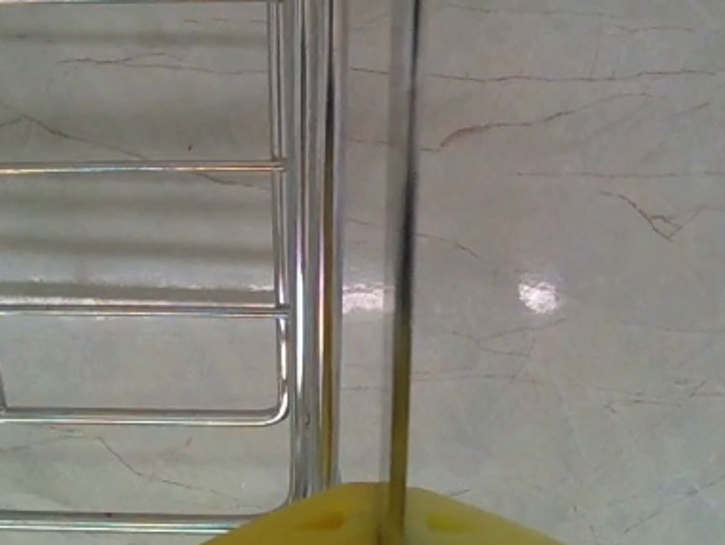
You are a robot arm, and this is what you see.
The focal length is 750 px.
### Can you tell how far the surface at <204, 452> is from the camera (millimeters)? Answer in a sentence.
The distance between the lens and the surface at <204, 452> is 201 mm.

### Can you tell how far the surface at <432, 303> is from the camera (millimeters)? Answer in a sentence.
The distance between the lens and the surface at <432, 303> is 180 mm.

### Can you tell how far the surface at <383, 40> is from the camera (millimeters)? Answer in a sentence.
The distance between the lens and the surface at <383, 40> is 151 mm.

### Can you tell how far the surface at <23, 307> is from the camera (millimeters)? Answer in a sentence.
The distance between the lens and the surface at <23, 307> is 181 mm.

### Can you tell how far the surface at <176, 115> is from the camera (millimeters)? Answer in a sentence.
The distance between the lens and the surface at <176, 115> is 159 mm.

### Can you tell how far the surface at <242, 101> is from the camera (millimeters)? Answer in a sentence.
The distance between the lens and the surface at <242, 101> is 157 mm.

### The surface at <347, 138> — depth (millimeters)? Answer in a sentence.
Seen from the camera, the surface at <347, 138> lies at a depth of 161 mm.

